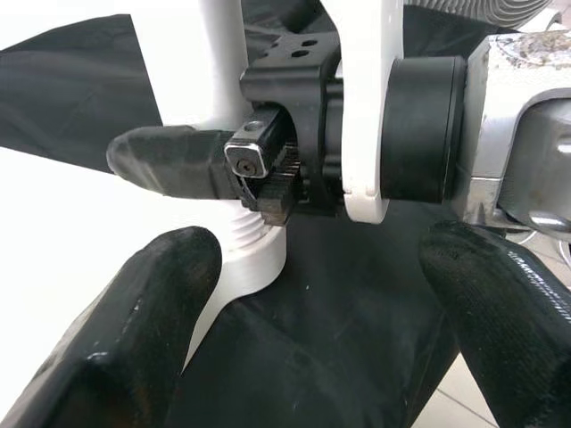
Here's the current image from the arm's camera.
What's the distance from my viewpoint to point x=302, y=126 (mm)? Close to 106 mm.
Estimate the depth separation of point x=283, y=88 relative to point x=162, y=402. Measure in mm. Roughly 40 mm.
Of point x=347, y=170 and point x=189, y=43, which one is farther from the camera? Looks like point x=189, y=43.
Is point x=205, y=25 more in the foreground than point x=494, y=328? Reply YES or NO. NO
Distance from point x=302, y=126 to point x=189, y=43 (mm)? I'd say 56 mm.
